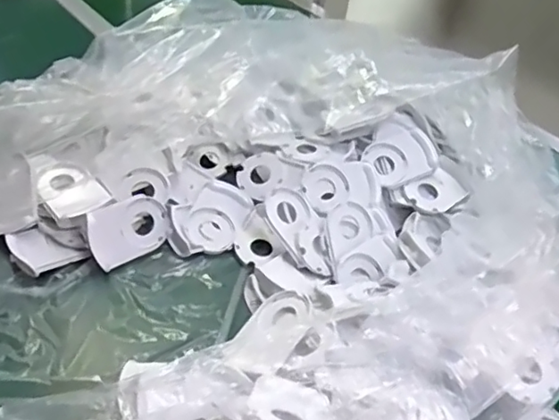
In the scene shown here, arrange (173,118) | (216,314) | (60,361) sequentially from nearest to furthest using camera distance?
(60,361)
(216,314)
(173,118)

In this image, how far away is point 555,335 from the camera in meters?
0.503

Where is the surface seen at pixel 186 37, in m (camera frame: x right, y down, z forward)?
(-0.094, -0.173, 0.572)

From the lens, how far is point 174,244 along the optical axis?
1.912 ft

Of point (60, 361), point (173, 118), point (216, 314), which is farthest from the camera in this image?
point (173, 118)

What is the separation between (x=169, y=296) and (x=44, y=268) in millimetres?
120

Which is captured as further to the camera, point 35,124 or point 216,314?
point 35,124

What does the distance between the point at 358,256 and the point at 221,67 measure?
9.77 inches

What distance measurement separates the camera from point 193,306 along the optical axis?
52.5 centimetres

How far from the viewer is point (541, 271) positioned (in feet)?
1.645

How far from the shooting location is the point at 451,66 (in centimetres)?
66.1

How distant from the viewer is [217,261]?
57.5cm

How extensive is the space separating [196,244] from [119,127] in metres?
0.184

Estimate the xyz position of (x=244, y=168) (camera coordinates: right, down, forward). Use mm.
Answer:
(-40, -47, 646)

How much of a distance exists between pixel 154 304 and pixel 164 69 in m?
0.225

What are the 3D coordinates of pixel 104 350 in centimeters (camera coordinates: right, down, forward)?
(-14.8, 11.8, 47.9)

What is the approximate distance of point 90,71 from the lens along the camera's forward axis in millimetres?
632

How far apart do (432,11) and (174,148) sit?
161.4 cm

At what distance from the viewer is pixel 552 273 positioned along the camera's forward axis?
0.506 m

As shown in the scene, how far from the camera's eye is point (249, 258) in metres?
0.571

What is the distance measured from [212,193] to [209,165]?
86mm

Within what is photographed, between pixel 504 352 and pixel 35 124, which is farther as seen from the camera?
pixel 35 124

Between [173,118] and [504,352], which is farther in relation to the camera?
[173,118]
